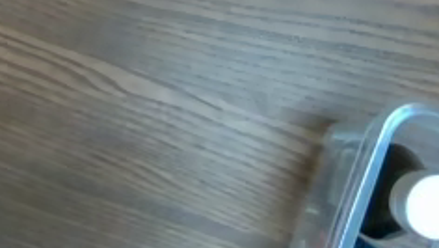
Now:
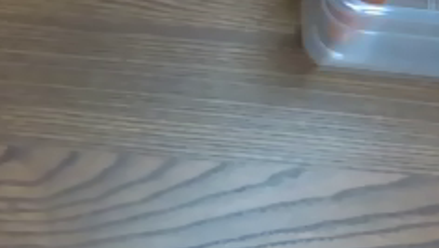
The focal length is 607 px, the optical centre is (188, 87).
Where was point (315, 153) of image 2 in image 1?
out of view
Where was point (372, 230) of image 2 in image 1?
out of view
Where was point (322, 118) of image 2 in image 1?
out of view
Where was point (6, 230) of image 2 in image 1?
out of view
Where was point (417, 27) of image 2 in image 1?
out of view
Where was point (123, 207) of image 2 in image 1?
out of view
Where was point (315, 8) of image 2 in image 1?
[316, 233]
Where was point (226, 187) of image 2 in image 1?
out of view
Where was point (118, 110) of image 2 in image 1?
out of view
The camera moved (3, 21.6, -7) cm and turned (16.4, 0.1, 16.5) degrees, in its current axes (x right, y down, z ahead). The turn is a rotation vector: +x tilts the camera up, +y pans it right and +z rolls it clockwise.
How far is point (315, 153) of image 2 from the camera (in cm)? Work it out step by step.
Match in image 1: out of view, so can't triangulate
Depth ≈ 38.5 cm
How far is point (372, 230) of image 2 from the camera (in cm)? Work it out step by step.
Match in image 1: out of view, so can't triangulate
Depth ≈ 37.2 cm
